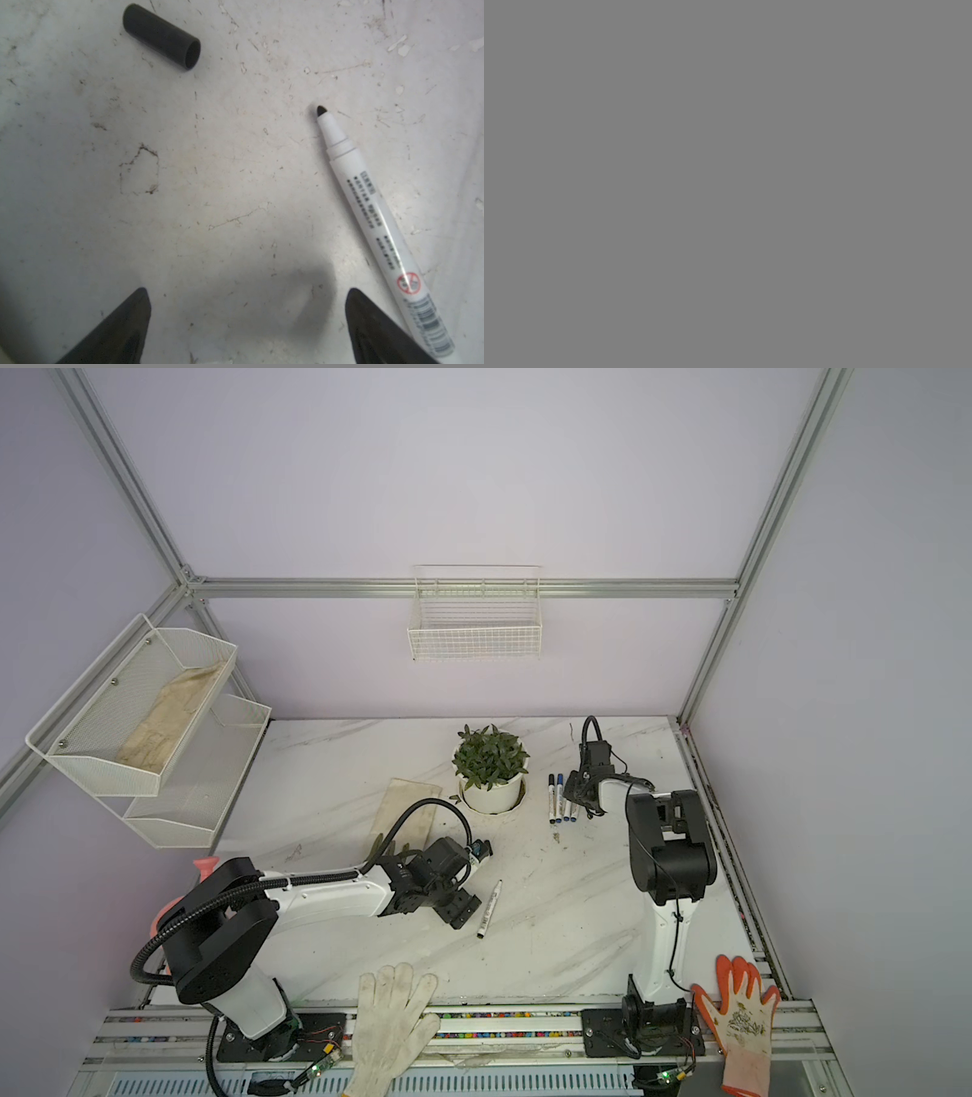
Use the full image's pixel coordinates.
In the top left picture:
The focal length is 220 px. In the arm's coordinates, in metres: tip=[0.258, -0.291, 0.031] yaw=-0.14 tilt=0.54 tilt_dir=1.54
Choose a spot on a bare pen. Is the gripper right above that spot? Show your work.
Bare pen: pixel (381, 220)
Spot straight below the gripper: (250, 290)
Gap right in the picture: about 0.061 m
Gap up in the picture: about 0.032 m
Picture right, in the arm's axes = (cos(yaw), sin(yaw)) = (cos(-0.14), sin(-0.14)) = (0.990, -0.140)
Picture up, in the arm's axes = (-sin(yaw), cos(yaw)) = (0.140, 0.990)
Move = gap right * picture right + gap up * picture up = 0.061 * (0.990, -0.140) + 0.032 * (0.140, 0.990) = (0.065, 0.023) m
New position = tip + move = (0.258, -0.291) + (0.065, 0.023) = (0.323, -0.268) m
Distance to move = sqrt(0.065^2 + 0.023^2) = 0.069 m
Lined up (within 0.02 m)? 0.069 >= 0.02, so no
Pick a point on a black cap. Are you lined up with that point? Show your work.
Black cap: pixel (162, 38)
Spot straight below the gripper: (250, 290)
Gap right in the picture: about -0.038 m
Gap up in the picture: about 0.109 m
Picture right, in the arm's axes = (cos(yaw), sin(yaw)) = (cos(-0.14), sin(-0.14)) = (0.990, -0.140)
Picture up, in the arm's axes = (-sin(yaw), cos(yaw)) = (0.140, 0.990)
Move = gap right * picture right + gap up * picture up = -0.038 * (0.990, -0.140) + 0.109 * (0.140, 0.990) = (-0.022, 0.113) m
New position = tip + move = (0.258, -0.291) + (-0.022, 0.113) = (0.236, -0.178) m
Distance to move = sqrt((-0.022)^2 + 0.113^2) = 0.115 m
Lined up (within 0.02 m)? 0.115 >= 0.02, so no
